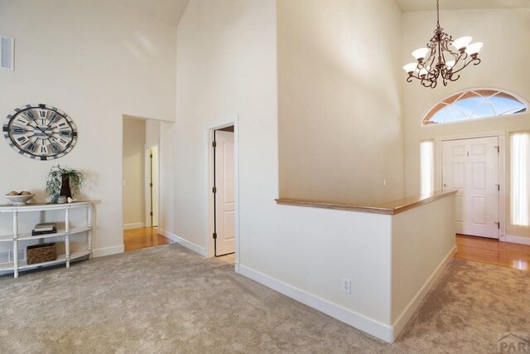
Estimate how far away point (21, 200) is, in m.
3.262
